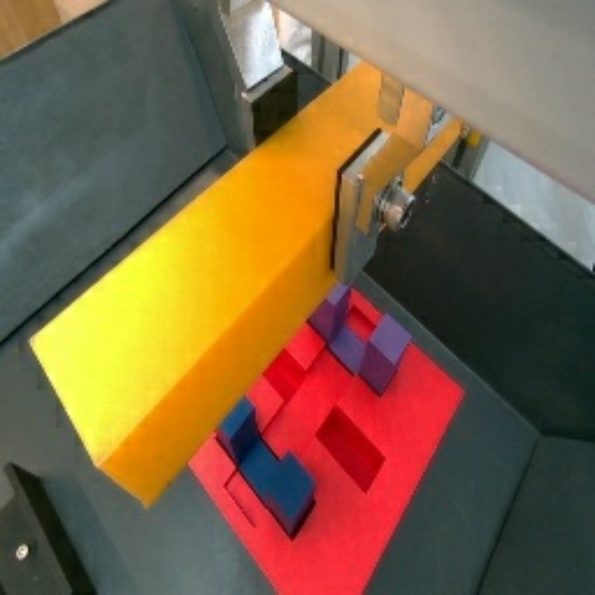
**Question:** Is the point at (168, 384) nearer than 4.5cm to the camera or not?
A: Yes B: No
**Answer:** B

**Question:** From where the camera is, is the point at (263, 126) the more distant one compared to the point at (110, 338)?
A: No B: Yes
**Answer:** B

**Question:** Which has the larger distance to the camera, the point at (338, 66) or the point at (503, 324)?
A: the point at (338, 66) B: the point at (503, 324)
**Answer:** A

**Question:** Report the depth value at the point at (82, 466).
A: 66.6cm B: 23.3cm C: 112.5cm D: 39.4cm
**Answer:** D

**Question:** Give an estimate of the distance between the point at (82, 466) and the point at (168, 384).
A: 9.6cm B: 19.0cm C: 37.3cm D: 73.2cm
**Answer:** C

